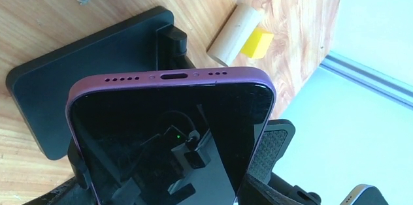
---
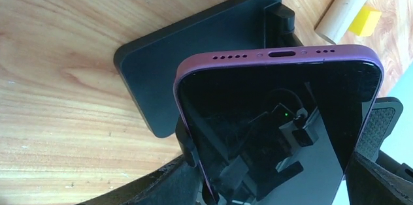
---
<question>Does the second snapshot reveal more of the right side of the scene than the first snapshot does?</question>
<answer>no</answer>
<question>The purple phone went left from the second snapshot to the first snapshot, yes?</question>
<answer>yes</answer>
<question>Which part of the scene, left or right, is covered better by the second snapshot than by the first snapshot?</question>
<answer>left</answer>
